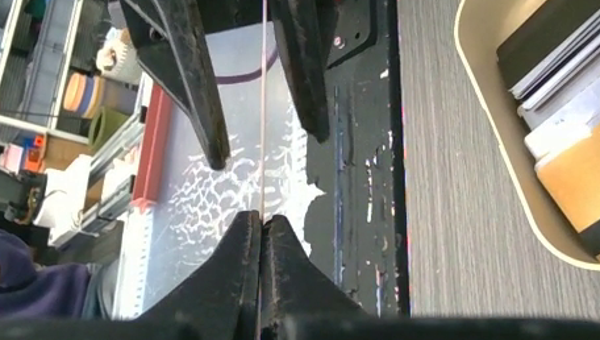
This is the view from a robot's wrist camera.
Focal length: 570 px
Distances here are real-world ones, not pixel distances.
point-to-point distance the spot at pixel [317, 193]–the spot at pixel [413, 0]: 0.17 m.
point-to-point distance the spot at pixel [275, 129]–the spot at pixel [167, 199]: 0.26 m.
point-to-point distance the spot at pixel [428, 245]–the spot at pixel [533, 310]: 0.08 m.
